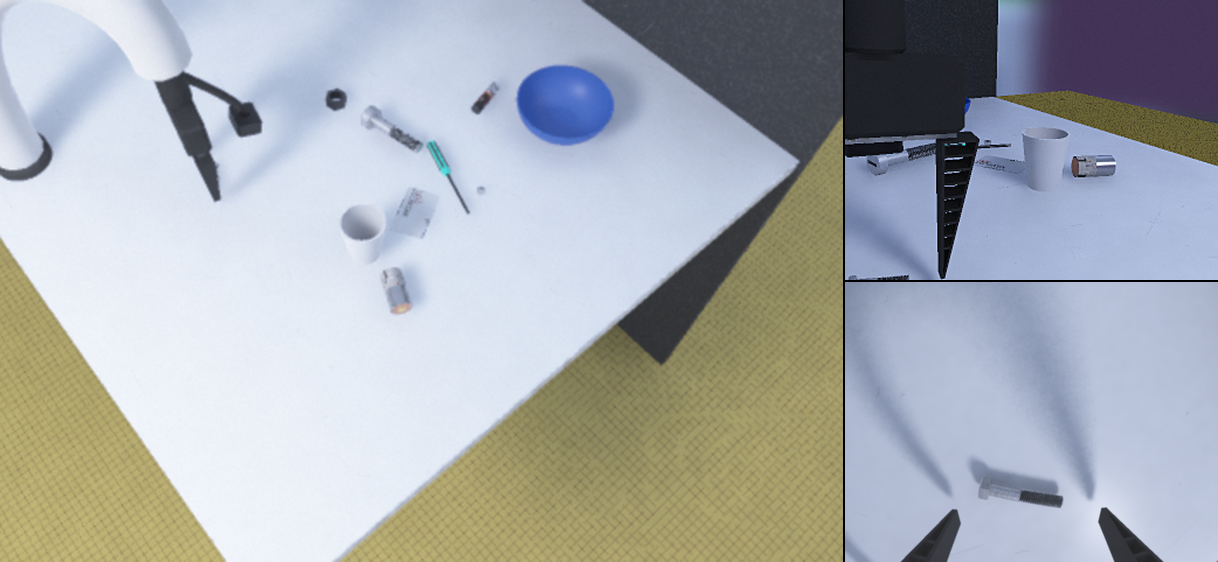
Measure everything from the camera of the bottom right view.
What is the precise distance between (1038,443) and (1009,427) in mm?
18

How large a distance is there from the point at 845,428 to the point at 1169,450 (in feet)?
0.797

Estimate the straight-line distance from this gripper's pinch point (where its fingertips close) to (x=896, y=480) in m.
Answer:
0.099

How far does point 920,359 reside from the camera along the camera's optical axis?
3.55 inches

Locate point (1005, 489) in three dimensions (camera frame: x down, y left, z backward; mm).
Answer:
(37, 15, -99)

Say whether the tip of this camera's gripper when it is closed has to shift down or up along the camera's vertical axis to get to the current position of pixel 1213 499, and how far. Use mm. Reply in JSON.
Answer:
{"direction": "down", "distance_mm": 22}

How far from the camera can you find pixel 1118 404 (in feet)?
0.316

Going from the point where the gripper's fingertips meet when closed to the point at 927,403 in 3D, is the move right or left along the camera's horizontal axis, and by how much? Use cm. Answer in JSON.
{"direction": "left", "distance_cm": 5.8}

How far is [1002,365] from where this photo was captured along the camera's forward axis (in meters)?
0.092

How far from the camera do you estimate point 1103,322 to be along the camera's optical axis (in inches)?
3.39

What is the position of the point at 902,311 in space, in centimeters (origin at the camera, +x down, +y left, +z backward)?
(-6.7, 7.9, -8.3)

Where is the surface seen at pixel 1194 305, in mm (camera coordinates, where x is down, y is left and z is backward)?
(-81, -113, -79)

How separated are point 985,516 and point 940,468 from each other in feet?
0.143

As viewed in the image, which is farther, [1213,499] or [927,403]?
[1213,499]

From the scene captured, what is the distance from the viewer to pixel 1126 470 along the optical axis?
10.6 cm

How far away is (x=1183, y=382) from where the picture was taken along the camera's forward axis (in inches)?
3.64

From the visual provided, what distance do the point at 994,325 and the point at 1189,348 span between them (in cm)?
12.1

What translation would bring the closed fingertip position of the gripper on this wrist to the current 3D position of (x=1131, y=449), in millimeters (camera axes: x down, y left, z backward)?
(-41, -62, -2)

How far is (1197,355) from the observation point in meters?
0.088

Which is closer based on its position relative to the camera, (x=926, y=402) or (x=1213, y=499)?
(x=926, y=402)

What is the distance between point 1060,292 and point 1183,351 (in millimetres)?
85

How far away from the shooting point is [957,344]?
89 millimetres

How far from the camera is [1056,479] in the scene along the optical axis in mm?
107

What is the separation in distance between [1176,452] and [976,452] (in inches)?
5.16
